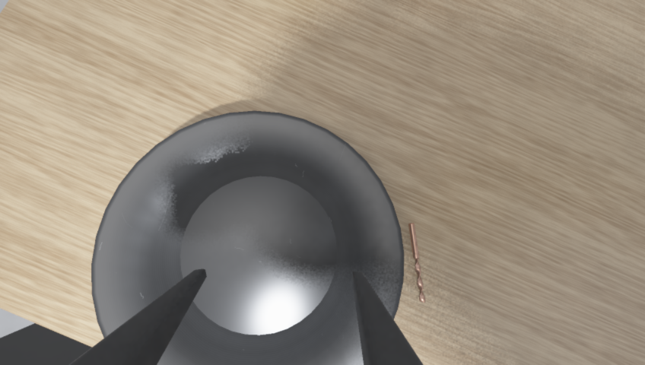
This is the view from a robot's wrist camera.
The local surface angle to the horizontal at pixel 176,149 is 30 deg.
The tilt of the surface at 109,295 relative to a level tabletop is 30 deg.
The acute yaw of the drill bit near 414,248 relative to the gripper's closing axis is 83 deg.
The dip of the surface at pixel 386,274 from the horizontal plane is 30 deg.
